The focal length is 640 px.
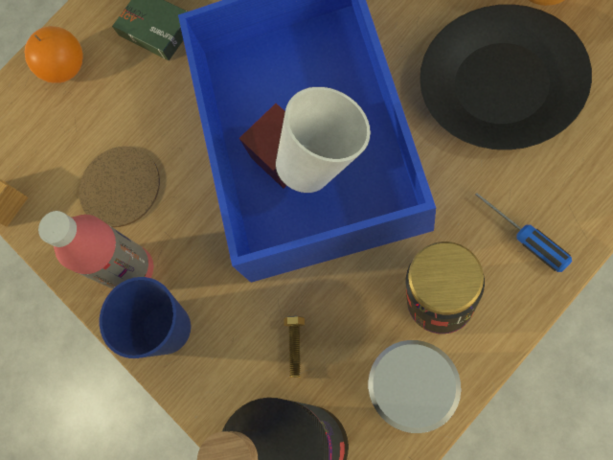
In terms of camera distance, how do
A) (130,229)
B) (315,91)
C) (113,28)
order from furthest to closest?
(113,28)
(130,229)
(315,91)

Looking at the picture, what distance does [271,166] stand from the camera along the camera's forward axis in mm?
657

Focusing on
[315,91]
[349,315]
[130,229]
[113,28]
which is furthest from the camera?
[113,28]

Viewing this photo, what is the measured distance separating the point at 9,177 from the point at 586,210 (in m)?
0.658

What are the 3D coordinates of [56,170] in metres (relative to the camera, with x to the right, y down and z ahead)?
(-0.304, -0.073, 0.765)

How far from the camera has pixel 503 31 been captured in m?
0.712

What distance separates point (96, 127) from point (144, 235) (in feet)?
0.521

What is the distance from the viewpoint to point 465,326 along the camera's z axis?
63.6 cm

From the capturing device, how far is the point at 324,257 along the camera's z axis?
0.662m

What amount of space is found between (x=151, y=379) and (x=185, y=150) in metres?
0.263

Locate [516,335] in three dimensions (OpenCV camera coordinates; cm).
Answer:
(20.2, 10.2, 62.6)

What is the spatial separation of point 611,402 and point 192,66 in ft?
3.928

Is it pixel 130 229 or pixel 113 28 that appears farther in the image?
pixel 113 28

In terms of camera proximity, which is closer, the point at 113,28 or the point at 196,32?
the point at 196,32

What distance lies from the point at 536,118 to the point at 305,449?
17.19 inches

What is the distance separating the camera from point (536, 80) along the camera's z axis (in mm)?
695

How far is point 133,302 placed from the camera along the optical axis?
0.655 meters

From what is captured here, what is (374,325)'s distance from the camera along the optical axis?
0.650 metres

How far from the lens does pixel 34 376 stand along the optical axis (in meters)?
1.636

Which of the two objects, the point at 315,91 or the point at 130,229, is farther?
the point at 130,229

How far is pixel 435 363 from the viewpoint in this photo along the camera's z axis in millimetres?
524

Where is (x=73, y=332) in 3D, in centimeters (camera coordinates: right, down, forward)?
(-61.3, 26.8, 165.4)

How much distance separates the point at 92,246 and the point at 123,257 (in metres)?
0.050
